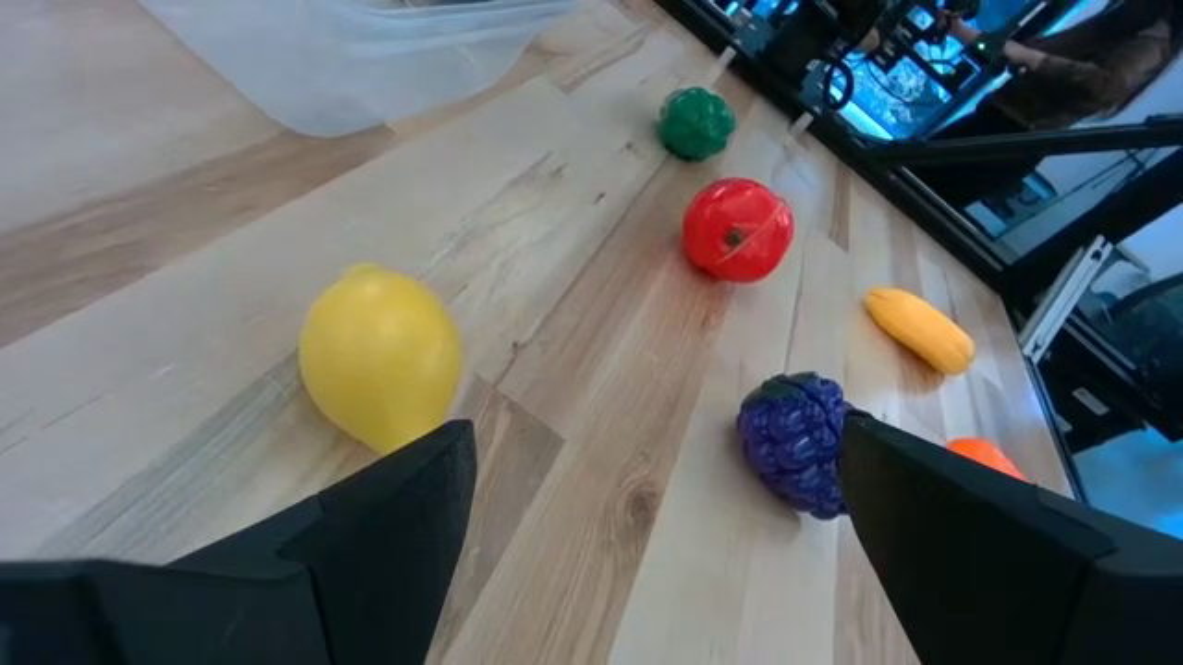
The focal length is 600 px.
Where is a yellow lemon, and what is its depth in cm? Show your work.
Location: (379, 355)
Opposite edges: (324, 415), (439, 300)
Apparent size = sqrt((439 - 324)^2 + (415 - 300)^2) = 163 px
Real size: about 4.4 cm
Depth = focal length * real size / apparent size = 600 * 4.4 / 163 = 16.2 cm
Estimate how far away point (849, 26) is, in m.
0.58
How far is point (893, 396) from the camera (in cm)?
38.6
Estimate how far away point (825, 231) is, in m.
0.50
